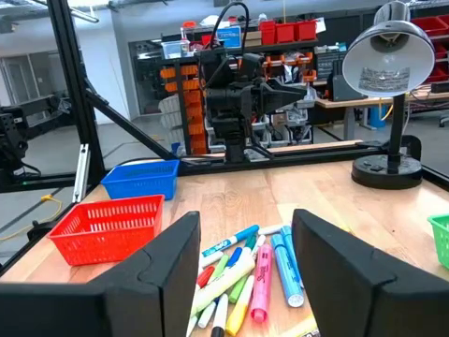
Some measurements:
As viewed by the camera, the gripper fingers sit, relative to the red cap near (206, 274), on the right.
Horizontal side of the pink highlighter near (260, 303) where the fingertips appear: left
